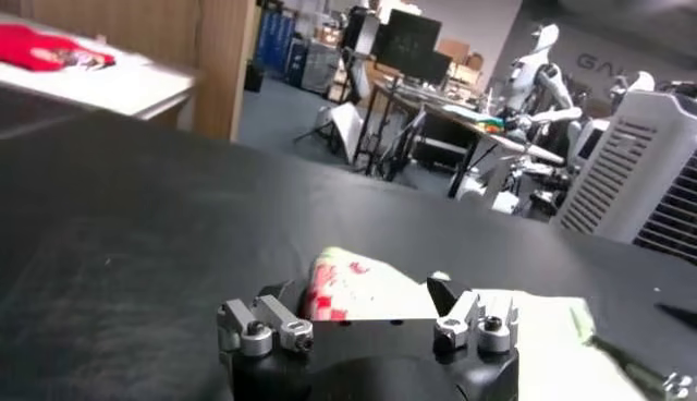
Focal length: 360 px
| pixel (x=575, y=44) camera range | 255.7 inches |
| range to pixel (x=31, y=94) | 20.4 inches |
| depth reading for pixel (x=278, y=57) | 283.9 inches |
| depth of pixel (x=679, y=197) | 44.4 inches |
| distance camera to pixel (x=94, y=276) | 10.2 inches |
